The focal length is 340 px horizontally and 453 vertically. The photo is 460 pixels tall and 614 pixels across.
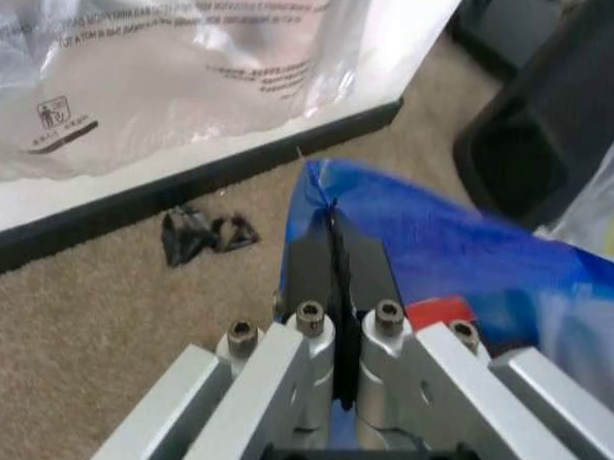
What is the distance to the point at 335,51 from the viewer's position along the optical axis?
0.942ft

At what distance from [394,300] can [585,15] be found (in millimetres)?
682

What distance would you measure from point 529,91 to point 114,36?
686mm

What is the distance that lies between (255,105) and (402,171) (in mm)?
472

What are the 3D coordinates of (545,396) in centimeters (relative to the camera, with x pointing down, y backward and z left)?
(2.5, -6.8, -4.8)

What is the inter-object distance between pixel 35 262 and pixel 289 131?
33.4cm

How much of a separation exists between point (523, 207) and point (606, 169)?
126 millimetres

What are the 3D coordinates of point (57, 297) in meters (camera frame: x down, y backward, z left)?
(0.056, -0.359, 0.274)

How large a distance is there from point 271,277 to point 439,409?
16.15 inches

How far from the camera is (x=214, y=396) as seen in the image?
76mm

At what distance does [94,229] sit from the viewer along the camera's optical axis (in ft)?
1.251

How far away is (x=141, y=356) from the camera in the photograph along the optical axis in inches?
14.76

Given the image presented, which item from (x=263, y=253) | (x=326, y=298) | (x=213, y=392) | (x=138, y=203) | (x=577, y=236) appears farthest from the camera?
(x=577, y=236)

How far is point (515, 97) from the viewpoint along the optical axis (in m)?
0.640

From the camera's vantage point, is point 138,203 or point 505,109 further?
point 505,109

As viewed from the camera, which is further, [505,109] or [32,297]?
[505,109]

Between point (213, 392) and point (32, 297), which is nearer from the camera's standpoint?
point (213, 392)

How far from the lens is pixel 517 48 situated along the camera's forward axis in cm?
95.5

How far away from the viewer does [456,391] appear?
0.222 ft

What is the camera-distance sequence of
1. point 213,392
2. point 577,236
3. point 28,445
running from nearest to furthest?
point 213,392 → point 28,445 → point 577,236

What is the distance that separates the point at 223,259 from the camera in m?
0.455

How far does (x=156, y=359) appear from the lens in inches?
14.96

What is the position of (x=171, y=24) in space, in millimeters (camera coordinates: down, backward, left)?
(-90, -193, 79)
